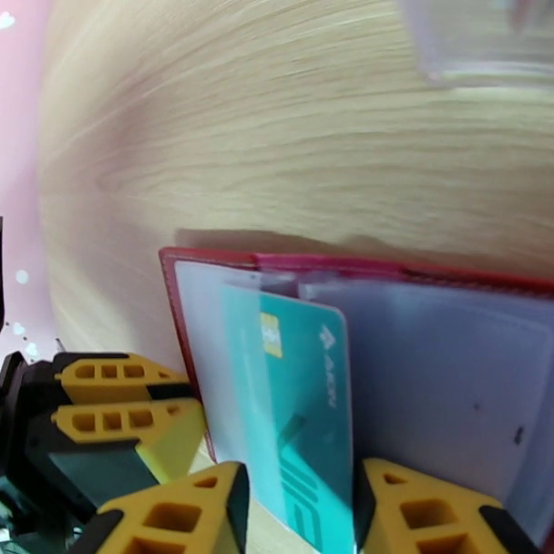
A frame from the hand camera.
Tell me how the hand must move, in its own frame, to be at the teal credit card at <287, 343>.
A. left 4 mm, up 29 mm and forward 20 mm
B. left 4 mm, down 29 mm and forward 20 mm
A
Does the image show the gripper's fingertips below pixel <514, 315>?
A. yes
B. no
A
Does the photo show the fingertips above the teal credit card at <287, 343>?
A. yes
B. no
B
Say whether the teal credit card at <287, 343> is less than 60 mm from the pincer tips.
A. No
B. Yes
B
